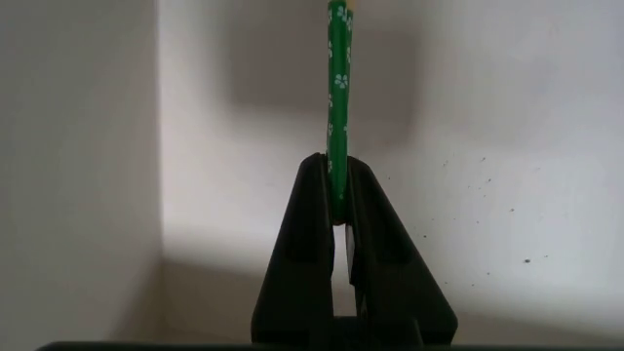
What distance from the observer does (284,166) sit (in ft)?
0.57

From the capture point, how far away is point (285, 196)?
0.591 ft

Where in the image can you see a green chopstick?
(337,88)
